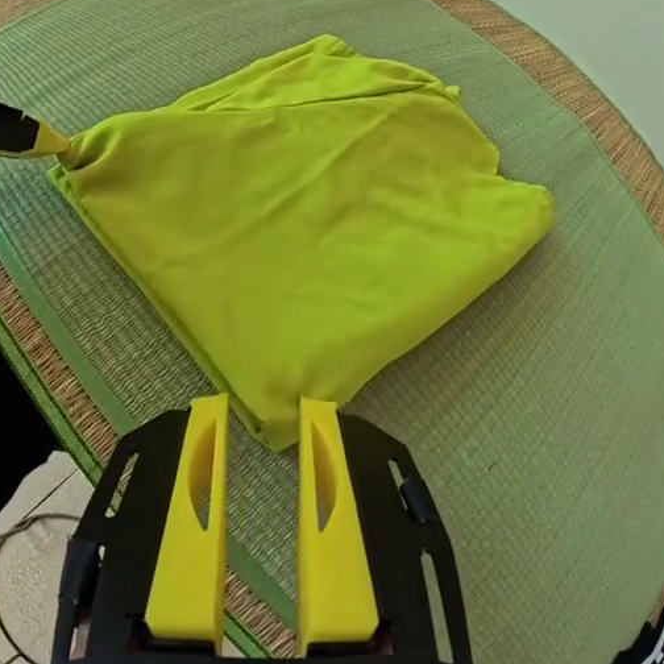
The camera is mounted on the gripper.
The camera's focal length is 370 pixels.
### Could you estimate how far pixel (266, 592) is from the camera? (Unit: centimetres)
19.6cm

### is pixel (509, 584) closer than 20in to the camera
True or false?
True

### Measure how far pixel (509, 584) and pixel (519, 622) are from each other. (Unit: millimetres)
44mm

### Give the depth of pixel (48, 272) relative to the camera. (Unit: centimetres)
21.3cm

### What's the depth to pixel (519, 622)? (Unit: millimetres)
238mm

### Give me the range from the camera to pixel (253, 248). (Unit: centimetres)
25.9cm

